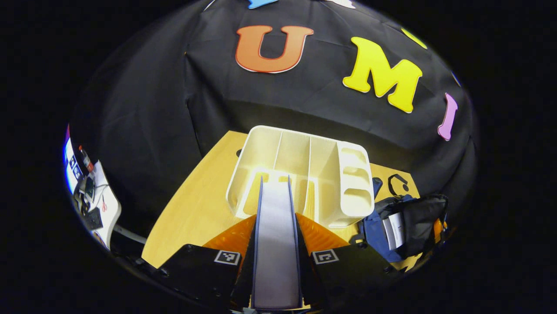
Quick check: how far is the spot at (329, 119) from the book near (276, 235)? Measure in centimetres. The actual distance between the spot at (329, 119) and the book near (276, 235) is close to 54.2 cm.
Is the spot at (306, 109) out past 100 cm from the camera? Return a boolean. False
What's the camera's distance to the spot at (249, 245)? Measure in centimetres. The distance between the lens and the spot at (249, 245) is 8.2 cm.
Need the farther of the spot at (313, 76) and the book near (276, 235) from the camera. Comparing how far the spot at (313, 76) and the book near (276, 235) are from the camera, the farther is the spot at (313, 76).
